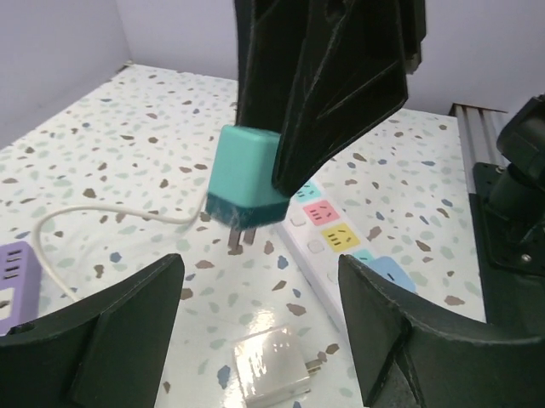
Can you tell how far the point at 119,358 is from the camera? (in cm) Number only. 8.7
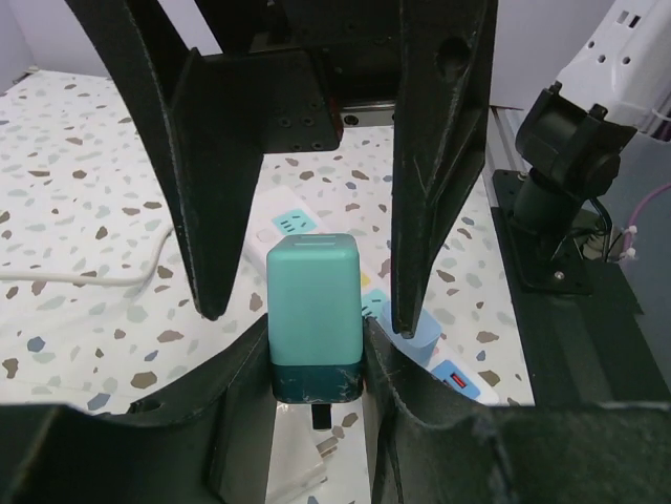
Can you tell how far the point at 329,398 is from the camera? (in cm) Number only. 11.5
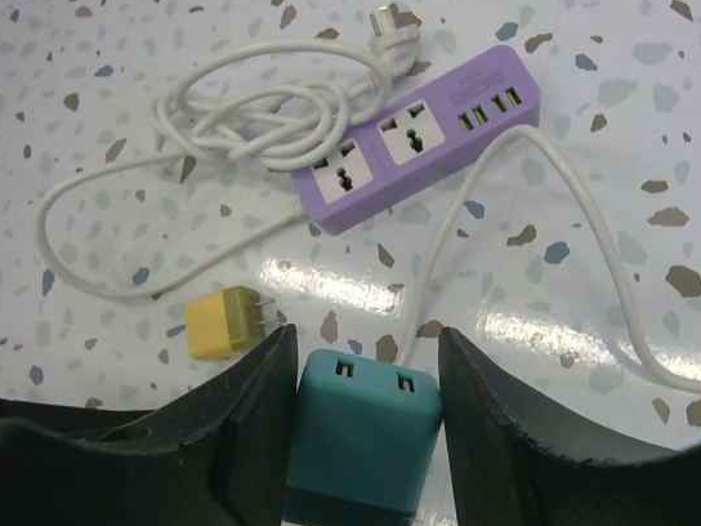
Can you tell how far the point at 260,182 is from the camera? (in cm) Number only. 37.2
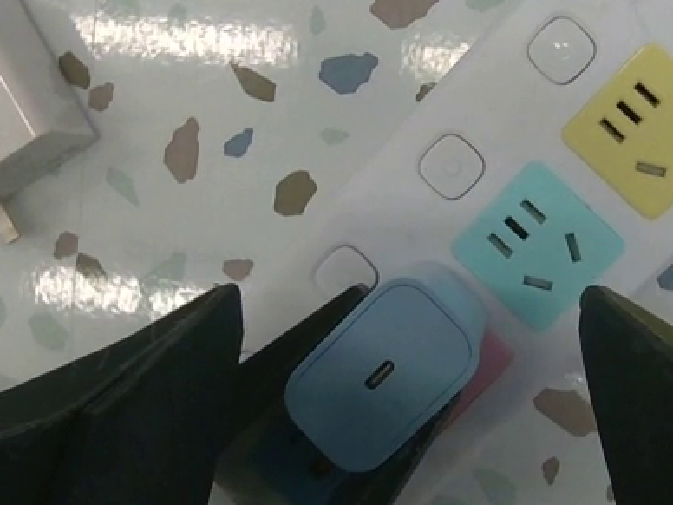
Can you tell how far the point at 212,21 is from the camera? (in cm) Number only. 22.1
